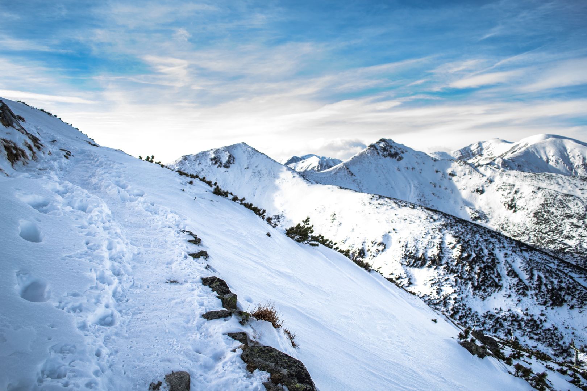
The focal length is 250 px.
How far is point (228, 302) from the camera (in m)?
4.113
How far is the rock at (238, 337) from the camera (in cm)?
338.7
